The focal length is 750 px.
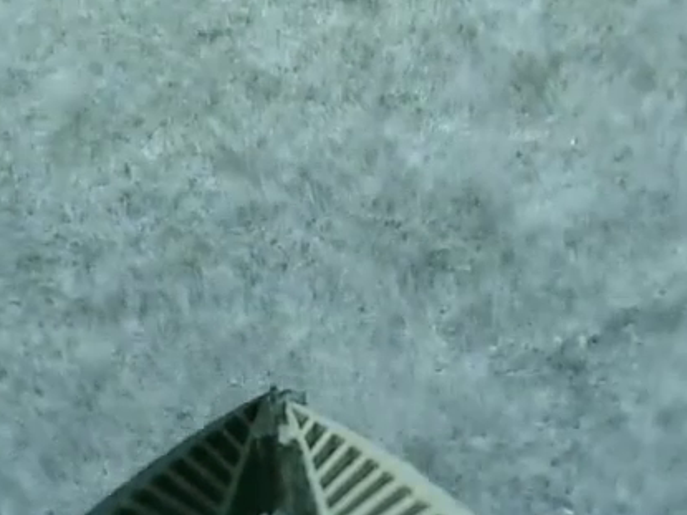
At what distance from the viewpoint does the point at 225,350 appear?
0.455 ft

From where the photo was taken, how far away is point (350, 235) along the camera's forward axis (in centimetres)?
14.2

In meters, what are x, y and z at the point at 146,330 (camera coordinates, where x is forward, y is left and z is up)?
(0.140, 0.037, -0.014)

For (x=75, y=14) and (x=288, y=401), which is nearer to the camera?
(x=288, y=401)

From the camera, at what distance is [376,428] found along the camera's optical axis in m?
0.136

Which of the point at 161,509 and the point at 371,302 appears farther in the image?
the point at 371,302

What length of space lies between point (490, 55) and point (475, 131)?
1.6 centimetres

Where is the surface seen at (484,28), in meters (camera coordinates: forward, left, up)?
(0.150, -0.027, 0.044)

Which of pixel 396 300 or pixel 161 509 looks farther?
pixel 396 300

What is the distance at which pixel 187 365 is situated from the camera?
0.138 meters

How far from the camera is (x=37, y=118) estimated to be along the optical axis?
5.84 inches

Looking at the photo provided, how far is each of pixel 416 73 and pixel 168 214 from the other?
5.5 centimetres

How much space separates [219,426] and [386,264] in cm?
4.5

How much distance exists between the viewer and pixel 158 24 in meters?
0.152

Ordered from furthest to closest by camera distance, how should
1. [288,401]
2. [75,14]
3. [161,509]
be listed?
[75,14] > [288,401] > [161,509]

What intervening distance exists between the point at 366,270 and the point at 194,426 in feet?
0.142

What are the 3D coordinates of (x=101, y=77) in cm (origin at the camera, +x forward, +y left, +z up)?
(15.0, 4.8, 3.6)

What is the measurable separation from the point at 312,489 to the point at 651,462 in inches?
2.63

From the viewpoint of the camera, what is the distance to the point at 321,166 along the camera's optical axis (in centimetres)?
14.5

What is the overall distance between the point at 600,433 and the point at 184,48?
0.354 ft

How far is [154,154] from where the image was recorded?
146 mm

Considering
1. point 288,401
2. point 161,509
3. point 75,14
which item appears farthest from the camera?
point 75,14

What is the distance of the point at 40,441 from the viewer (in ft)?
0.447
